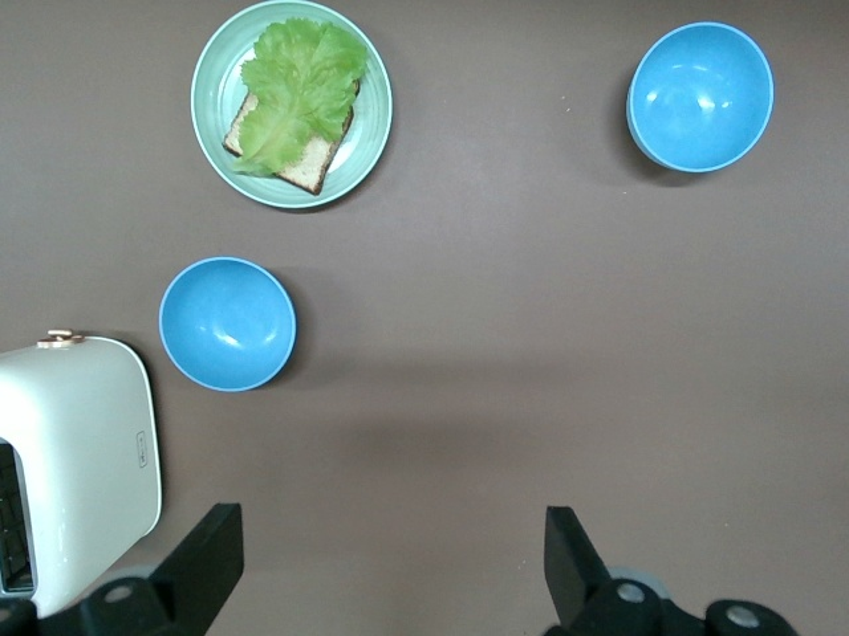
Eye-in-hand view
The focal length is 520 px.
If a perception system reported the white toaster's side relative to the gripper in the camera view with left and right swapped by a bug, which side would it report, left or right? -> Right.
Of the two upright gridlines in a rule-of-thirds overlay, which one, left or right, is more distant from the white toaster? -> Right.
